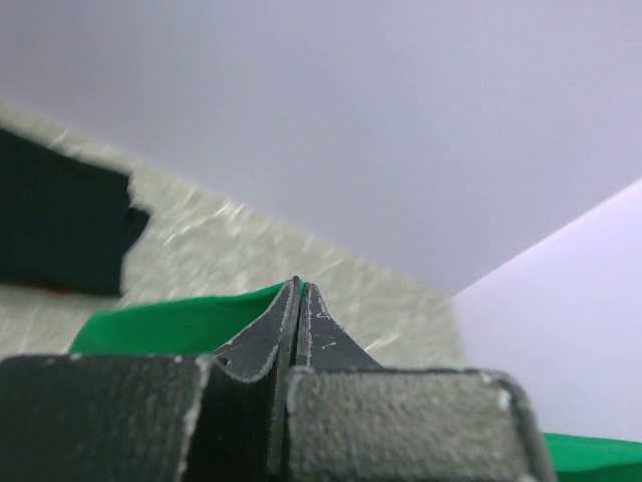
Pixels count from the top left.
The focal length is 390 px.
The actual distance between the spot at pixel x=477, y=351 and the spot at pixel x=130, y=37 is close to 40 inches.
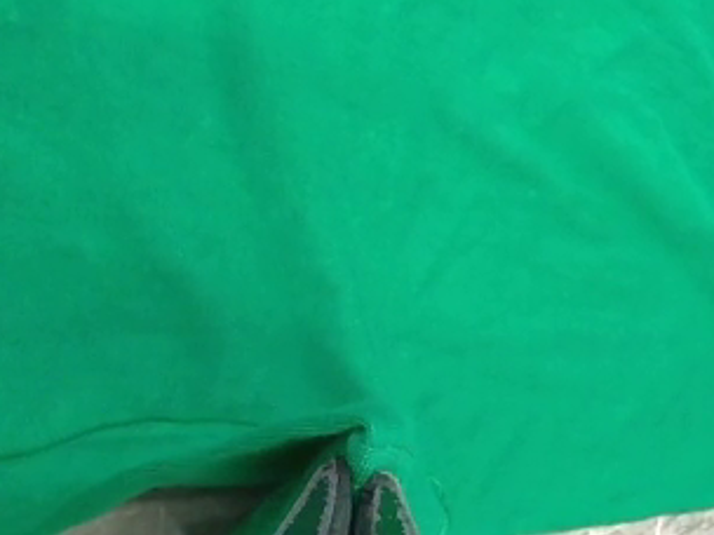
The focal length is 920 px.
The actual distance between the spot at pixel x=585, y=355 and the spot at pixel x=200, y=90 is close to 7 inches.
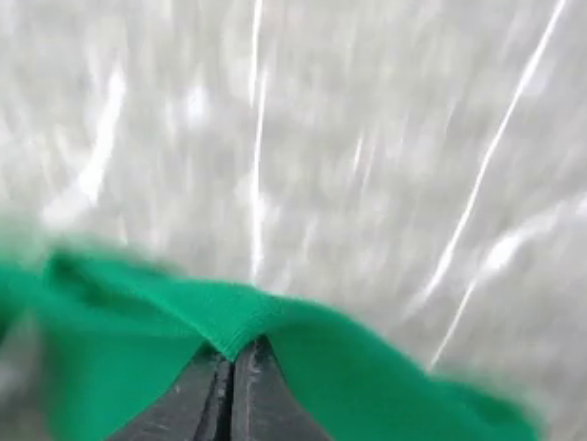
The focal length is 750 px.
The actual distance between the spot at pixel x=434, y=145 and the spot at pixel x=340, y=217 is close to 3 inches.
